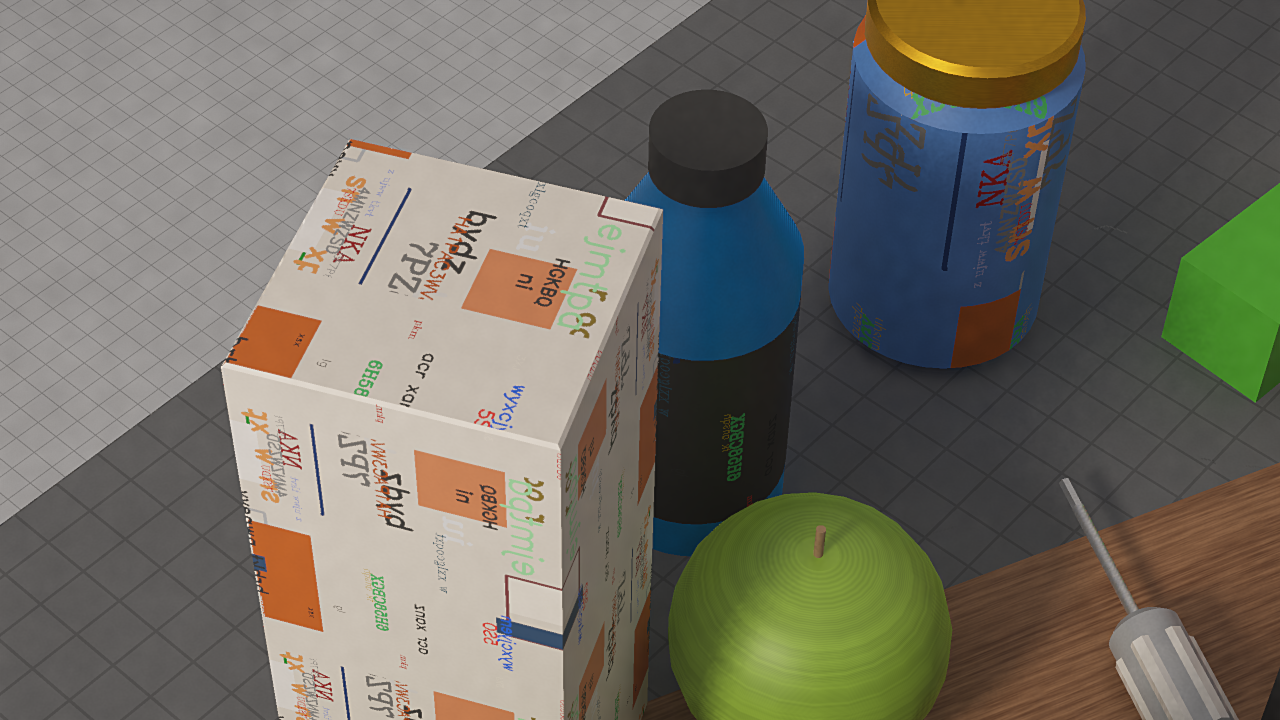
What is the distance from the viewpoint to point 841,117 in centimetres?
83.5

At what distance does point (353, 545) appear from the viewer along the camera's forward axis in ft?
1.749

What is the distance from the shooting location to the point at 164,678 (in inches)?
26.73

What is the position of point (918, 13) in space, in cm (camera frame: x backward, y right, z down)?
(-68.2, 7.7, -9.6)

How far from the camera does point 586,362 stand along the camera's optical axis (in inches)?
19.78

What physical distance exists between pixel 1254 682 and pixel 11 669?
0.342m

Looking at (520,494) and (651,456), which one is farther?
(651,456)

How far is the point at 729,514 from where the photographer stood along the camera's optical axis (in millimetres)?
698

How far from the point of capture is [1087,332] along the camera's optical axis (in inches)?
30.35

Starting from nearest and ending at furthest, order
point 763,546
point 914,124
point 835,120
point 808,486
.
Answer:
point 763,546, point 914,124, point 808,486, point 835,120

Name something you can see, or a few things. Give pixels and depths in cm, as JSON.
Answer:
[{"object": "jar", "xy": [953, 173], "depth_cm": 69.1}, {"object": "bottle", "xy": [719, 315], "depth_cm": 63.6}]

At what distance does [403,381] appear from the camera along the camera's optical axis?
49.8cm

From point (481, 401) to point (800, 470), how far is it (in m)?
0.251

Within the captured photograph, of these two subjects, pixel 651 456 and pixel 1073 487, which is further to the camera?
pixel 1073 487

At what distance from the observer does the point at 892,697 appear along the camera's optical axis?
620 millimetres

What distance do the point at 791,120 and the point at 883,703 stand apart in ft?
0.892

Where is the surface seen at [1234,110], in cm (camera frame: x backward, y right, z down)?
(-84.0, 20.2, -8.5)

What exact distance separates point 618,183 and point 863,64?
0.138 meters
